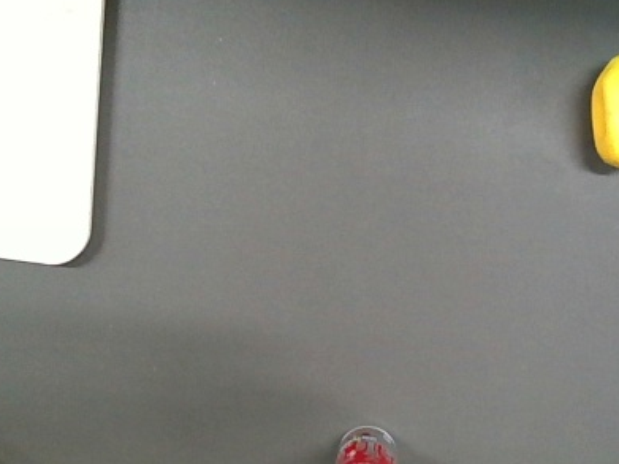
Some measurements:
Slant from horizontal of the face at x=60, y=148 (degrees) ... 1°
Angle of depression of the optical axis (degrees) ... 83°
